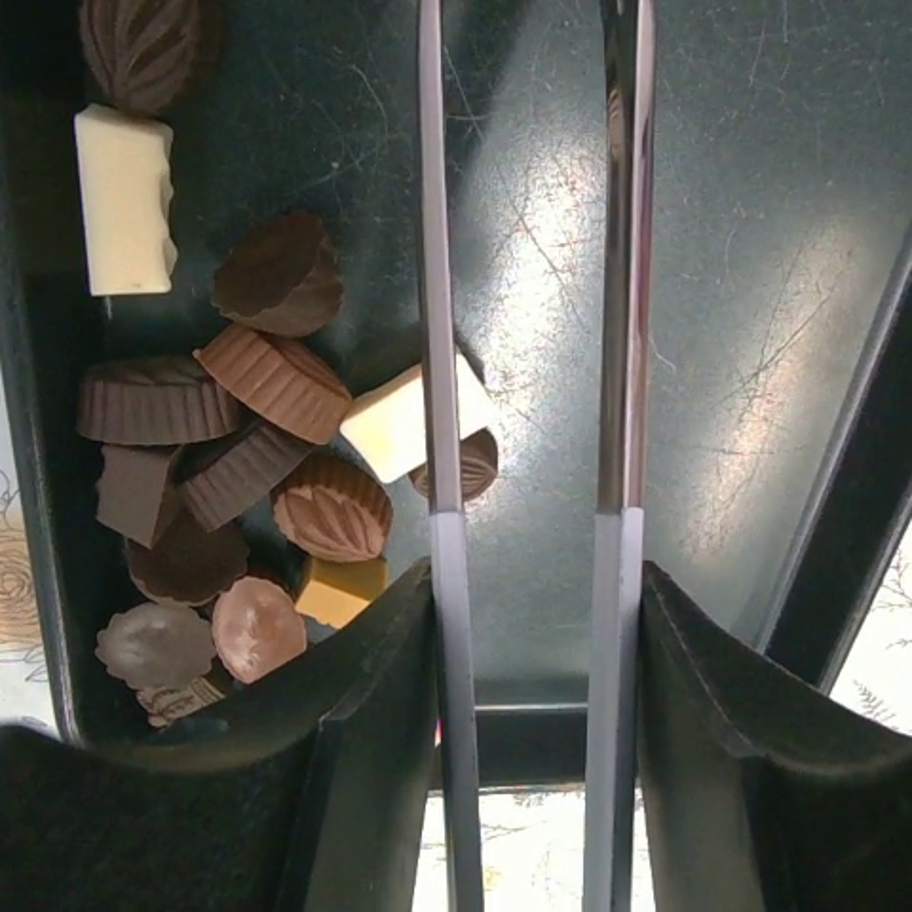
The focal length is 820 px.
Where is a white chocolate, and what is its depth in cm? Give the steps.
Location: (124, 143)
Endpoints: (122, 115), (130, 293)
Size in the image = √((130 − 122)² + (293 − 115)²) = 178 px
Real size ≈ 3.6 cm
Depth = focal length × real size ÷ size in the image = 820 × 3.6 ÷ 178 = 16.6 cm
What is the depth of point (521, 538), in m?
0.25
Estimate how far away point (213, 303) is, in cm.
19.9
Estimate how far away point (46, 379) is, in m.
0.18
